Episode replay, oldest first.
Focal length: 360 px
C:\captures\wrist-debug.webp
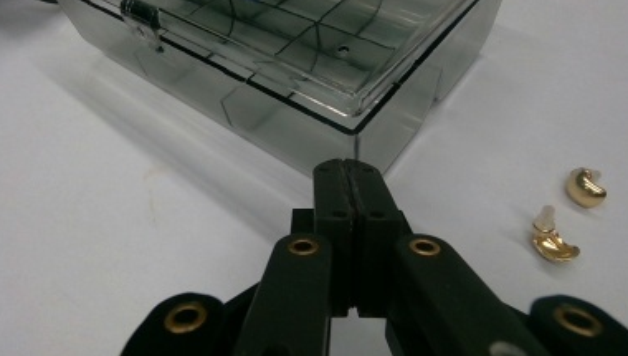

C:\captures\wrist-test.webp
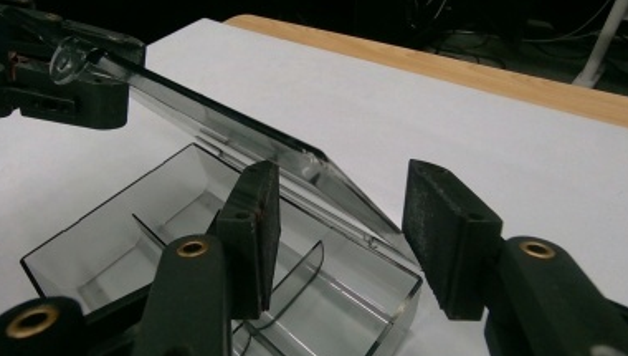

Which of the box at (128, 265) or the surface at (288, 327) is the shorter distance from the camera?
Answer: the surface at (288, 327)
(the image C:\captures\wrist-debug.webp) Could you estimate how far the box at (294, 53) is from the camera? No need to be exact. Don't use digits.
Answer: eighteen centimetres
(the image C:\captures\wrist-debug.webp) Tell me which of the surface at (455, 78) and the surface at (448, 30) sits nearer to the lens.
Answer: the surface at (448, 30)
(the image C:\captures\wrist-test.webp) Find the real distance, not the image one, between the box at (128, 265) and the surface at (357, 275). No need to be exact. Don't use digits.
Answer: fifteen centimetres
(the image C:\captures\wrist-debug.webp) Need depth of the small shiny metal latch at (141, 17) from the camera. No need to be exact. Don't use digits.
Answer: thirteen centimetres
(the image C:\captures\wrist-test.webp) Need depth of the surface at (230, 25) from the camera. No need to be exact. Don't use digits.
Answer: fifty-three centimetres
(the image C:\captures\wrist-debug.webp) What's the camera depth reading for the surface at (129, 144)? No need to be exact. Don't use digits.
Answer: seventeen centimetres
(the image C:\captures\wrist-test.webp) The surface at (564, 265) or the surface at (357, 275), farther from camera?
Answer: the surface at (357, 275)
